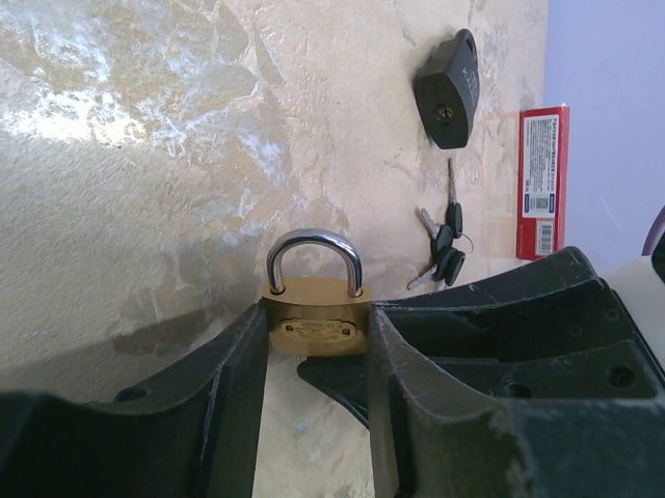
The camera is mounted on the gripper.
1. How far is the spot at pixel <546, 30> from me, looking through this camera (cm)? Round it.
54
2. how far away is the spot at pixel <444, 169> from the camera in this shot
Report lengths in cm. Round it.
31
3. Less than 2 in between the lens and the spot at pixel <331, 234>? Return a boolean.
false
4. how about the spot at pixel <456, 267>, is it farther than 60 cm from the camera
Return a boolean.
false
